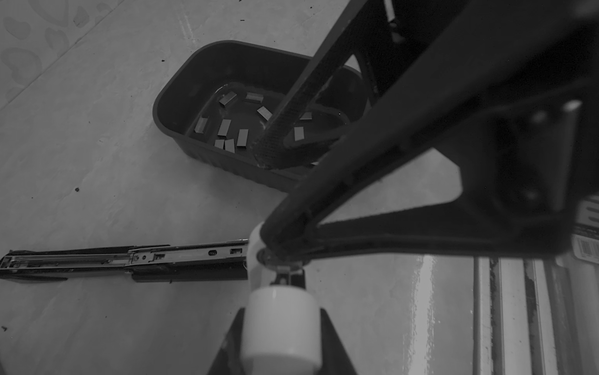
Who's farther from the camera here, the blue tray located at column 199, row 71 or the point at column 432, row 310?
the blue tray located at column 199, row 71
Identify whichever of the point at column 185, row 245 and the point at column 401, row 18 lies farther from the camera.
the point at column 185, row 245
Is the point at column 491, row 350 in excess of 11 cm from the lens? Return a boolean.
true
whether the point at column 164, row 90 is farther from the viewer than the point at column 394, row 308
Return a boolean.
true
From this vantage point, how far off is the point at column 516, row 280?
27.2 cm
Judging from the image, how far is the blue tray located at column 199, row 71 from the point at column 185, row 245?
22.6 cm
